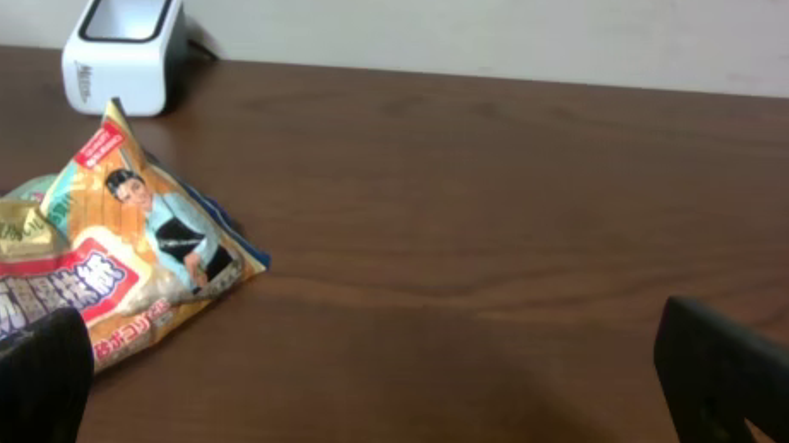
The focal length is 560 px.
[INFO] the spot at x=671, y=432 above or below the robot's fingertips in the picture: below
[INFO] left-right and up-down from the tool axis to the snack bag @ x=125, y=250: left: 12 centimetres, then down: 9 centimetres
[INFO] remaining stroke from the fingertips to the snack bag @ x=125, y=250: 16 centimetres
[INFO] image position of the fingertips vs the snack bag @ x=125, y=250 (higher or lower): lower
